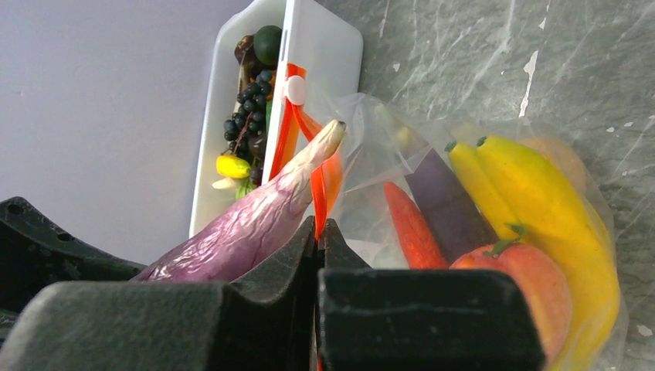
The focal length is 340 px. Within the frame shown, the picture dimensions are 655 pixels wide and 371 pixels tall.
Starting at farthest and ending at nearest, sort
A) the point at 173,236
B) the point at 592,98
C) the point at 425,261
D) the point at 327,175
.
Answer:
the point at 173,236, the point at 592,98, the point at 425,261, the point at 327,175

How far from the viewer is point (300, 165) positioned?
0.510ft

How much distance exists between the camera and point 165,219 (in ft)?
2.138

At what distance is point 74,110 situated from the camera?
542mm

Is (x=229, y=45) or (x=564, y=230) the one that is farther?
(x=229, y=45)

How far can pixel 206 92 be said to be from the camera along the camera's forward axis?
2.147 feet

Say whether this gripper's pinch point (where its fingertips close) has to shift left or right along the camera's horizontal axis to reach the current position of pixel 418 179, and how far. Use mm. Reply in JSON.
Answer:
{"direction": "right", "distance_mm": 68}

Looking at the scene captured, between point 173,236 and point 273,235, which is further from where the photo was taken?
point 173,236

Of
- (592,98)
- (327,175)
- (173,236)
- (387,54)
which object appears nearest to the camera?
(327,175)

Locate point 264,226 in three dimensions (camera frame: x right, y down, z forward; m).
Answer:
(-0.031, 0.020, 0.153)

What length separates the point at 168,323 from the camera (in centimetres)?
3.3

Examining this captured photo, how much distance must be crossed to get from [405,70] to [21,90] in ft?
1.872

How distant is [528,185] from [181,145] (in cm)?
60.8

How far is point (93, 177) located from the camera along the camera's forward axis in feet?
1.875

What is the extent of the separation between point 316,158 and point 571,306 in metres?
0.167

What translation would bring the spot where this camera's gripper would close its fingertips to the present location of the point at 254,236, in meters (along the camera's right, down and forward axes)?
(-0.030, 0.005, 0.003)

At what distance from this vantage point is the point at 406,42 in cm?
43.9

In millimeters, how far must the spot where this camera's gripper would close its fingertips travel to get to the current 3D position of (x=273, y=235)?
23

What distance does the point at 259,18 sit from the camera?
1.727 feet

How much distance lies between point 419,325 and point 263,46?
1.740ft

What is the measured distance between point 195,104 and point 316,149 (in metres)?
0.569

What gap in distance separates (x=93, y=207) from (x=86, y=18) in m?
0.311

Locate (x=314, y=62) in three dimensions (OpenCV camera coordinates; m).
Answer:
(-0.024, -0.156, 0.431)

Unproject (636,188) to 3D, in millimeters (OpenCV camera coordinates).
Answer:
(220, 4, 240)

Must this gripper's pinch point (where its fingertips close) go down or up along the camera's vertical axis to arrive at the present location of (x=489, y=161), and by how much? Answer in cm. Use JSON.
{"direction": "up", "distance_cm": 3.3}

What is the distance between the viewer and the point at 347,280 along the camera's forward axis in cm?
3.6
